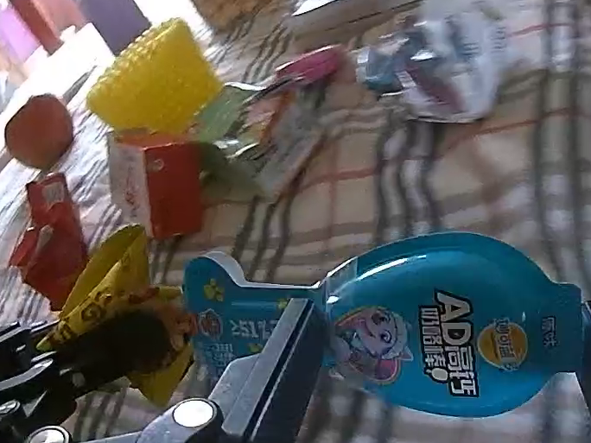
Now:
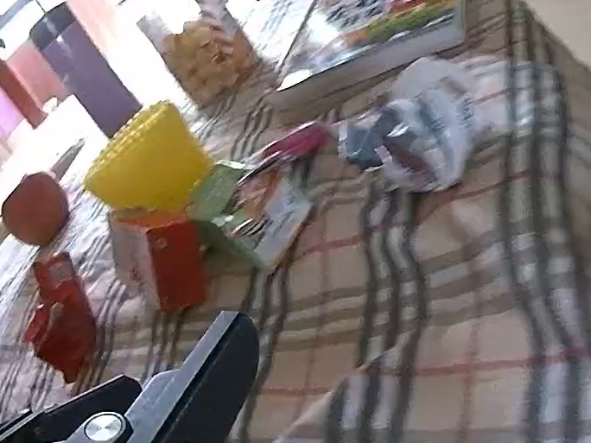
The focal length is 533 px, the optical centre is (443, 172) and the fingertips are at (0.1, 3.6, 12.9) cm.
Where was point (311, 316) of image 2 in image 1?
[313, 251]
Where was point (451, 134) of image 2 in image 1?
[482, 61]
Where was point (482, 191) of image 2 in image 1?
[512, 126]
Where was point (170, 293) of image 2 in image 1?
[163, 220]
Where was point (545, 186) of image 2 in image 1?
[583, 127]
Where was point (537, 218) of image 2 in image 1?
[572, 160]
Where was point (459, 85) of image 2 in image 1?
[494, 10]
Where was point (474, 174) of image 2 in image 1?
[504, 108]
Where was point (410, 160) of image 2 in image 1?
[435, 87]
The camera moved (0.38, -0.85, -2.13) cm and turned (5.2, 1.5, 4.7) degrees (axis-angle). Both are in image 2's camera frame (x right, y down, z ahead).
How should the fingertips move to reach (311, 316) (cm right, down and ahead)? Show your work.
Same point in image 1: (313, 251)
Lens distortion: small
Corrected for the turn = (313, 251) rotated by (-5.2, -1.5, -4.7) degrees = (305, 313)
Parallax in x = 305 − 311 = -6 px, too small to triangulate
Depth ≈ 24.1 cm
Right of the camera ≈ -6.3 cm
Down from the camera ≈ 6.8 cm
From the fingertips = (right, down, depth) − fingertips = (-6.3, 6.8, 24.1) − (0.1, 3.6, 12.9) = (-6.4, 3.2, 11.2) cm
Would the fingertips close on that exact spot? no
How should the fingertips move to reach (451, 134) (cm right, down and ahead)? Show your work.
Same point in image 1: (482, 61)
Lens distortion: small
Corrected for the turn = (482, 61) rotated by (-5.2, -1.5, -4.7) degrees = (460, 109)
Parallax in y = 109 − 134 = -25 px
Pixels from centre = 109 − 172 = -63 px
Depth = (focal length × move down − pixels from centre × move ahead) / parallax = (533 × (-0.85) − (-63) × (-2.13)) / (-25) = (-453.05 − 134.19) / (-25) = -587.24 / (-25) = 23.5 cm
Right of the camera = (x − centre x) × depth / focal length = (451 − 443) × 23.5 / 533 = 0.4 cm
Down from the camera = (y − centre y) × depth / focal length = (134 − 172) × 23.5 / 533 = -1.7 cm
From the fingertips = (right, down, depth) − fingertips = (0.4, -1.7, 23.5) − (0.1, 3.6, 12.9) = (0.3, -5.3, 10.6) cm
Would the fingertips close on that exact spot? no
